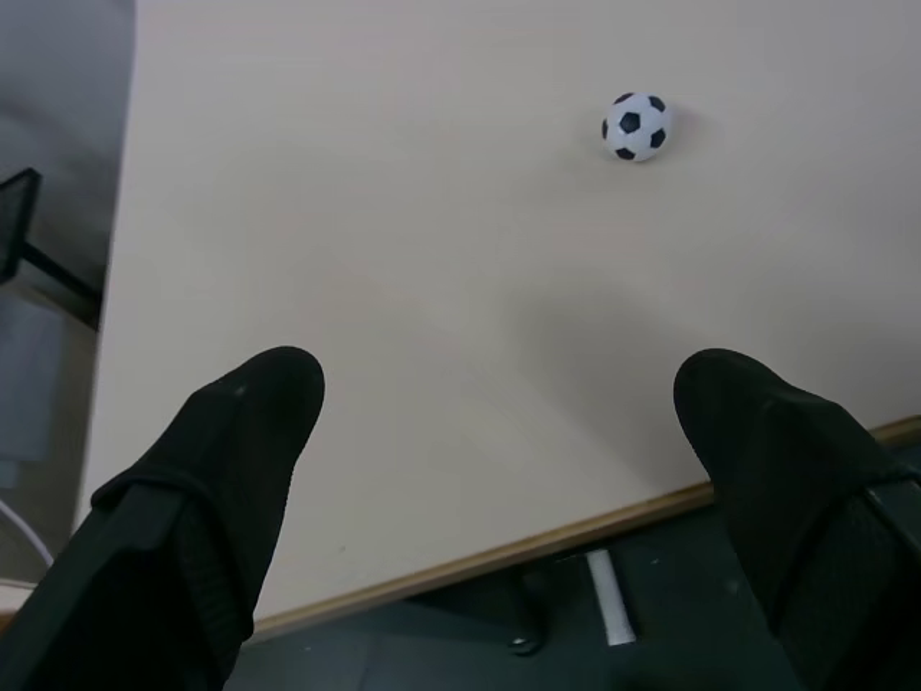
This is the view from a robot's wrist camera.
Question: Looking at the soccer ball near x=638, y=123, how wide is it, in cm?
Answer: Looks like 2.1 centimeters.

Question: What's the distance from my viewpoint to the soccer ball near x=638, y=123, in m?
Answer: Somewhere near 0.179 meters.

